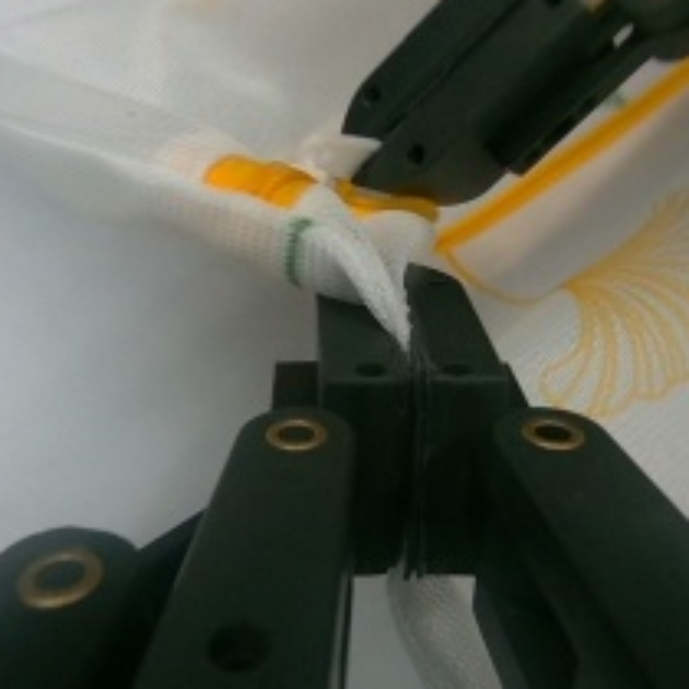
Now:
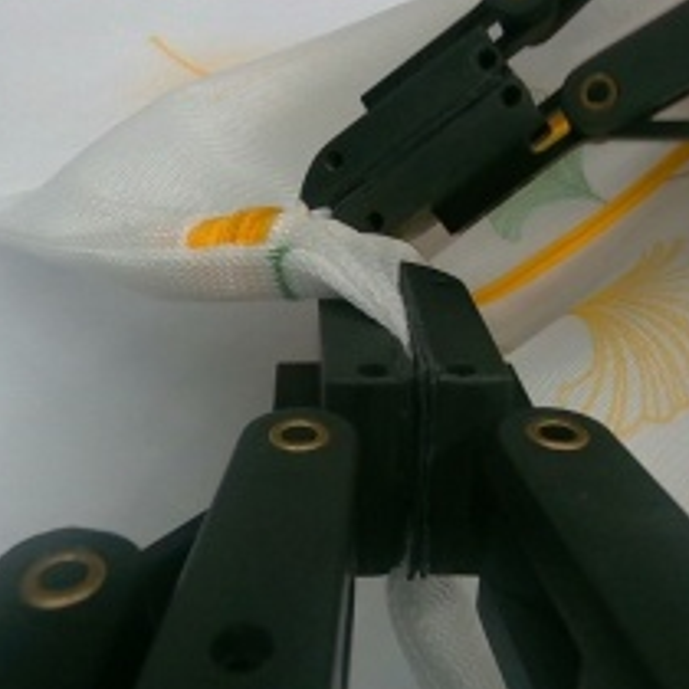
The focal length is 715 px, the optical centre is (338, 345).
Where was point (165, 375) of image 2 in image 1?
[167, 336]
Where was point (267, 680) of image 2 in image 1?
on the gripper
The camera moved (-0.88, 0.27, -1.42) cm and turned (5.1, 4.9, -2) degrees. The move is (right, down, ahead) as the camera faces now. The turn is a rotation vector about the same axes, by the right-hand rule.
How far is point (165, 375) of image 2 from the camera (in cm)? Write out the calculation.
Same point in image 1: (167, 336)
Lens distortion: small
With the camera's turn undone = (167, 336) rotated by (-5.1, -4.9, 2) degrees = (100, 393)
Parallax in x = 100 - 165 = -65 px
Pixels from centre = 100 - 338 = -238 px
Depth = (focal length * move right - pixels from centre * move ahead) / parallax = (715 * (-0.88) - (-238) * (-1.42)) / (-65) = (-629.2 - 337.96) / (-65) = -967.16 / (-65) = 14.9 cm
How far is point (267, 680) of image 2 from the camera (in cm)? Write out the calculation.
Same point in image 1: it moves with the camera, so can't triangulate
Depth: about 4.4 cm
